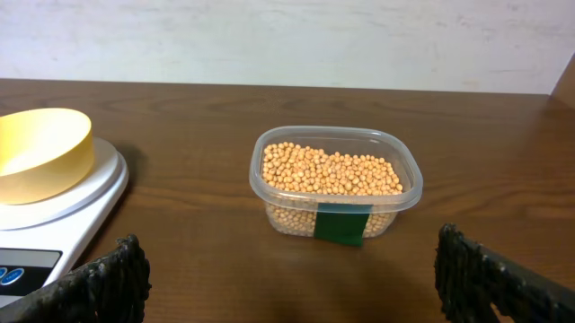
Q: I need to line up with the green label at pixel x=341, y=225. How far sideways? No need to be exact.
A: 5 cm right.
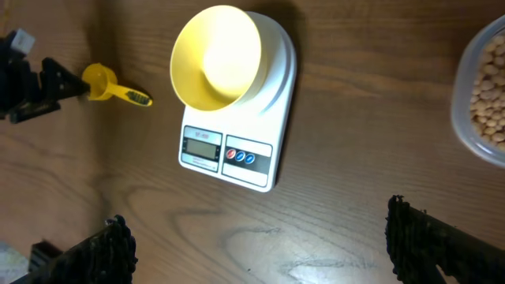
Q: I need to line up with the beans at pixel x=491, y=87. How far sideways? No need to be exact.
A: 18 cm right.
